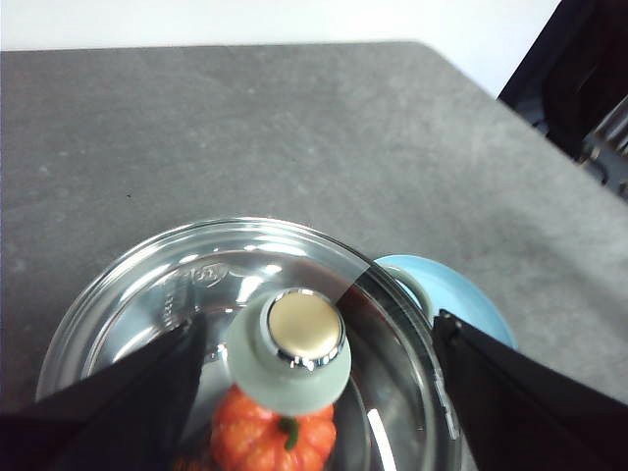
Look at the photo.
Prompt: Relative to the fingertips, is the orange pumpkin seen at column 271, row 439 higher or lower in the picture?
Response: lower

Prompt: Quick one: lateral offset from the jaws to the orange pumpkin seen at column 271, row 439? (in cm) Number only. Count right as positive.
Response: -3.1

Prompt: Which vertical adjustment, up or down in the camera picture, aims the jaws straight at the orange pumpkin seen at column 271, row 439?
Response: down

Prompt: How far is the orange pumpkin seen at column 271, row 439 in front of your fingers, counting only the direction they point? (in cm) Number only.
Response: 10.5

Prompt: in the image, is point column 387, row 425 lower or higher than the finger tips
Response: lower

